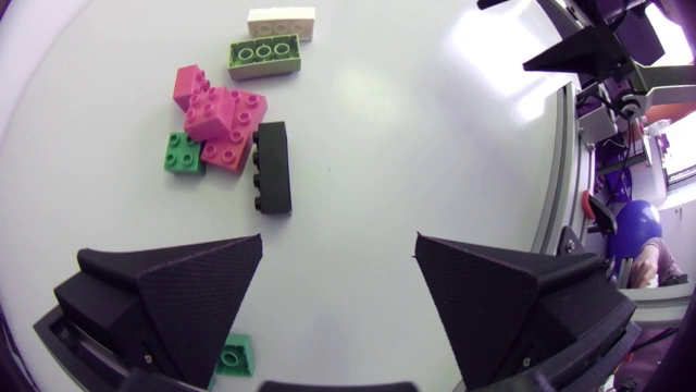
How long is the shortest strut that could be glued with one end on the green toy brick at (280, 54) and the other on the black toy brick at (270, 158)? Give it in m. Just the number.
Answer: 0.06
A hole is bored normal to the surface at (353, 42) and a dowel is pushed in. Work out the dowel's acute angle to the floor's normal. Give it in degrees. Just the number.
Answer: 0
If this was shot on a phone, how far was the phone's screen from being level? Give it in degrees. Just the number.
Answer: 13
